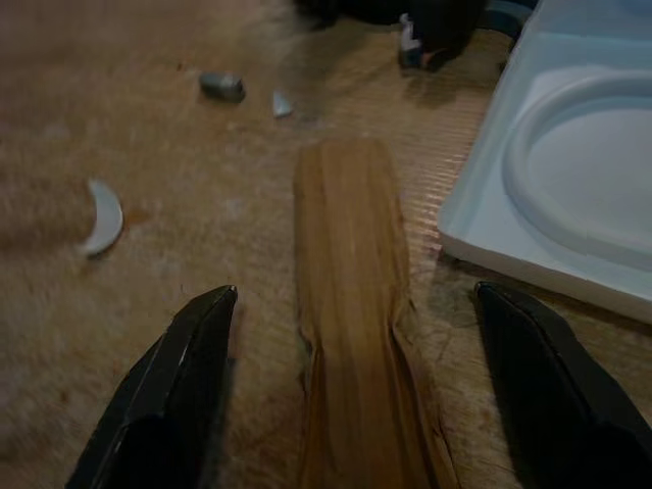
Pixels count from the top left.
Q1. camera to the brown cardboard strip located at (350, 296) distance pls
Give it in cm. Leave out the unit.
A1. 11.2

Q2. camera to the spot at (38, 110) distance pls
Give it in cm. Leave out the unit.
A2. 20.5

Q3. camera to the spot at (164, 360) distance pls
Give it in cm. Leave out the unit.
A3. 7.5

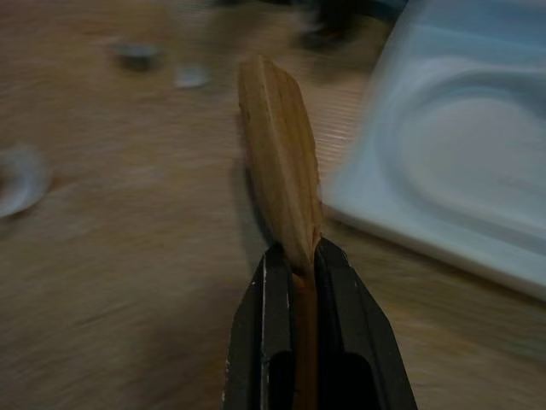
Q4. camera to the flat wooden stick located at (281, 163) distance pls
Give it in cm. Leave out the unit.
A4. 10.8

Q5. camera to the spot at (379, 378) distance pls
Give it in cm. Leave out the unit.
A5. 6.4

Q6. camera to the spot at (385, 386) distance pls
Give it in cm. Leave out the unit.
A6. 6.3

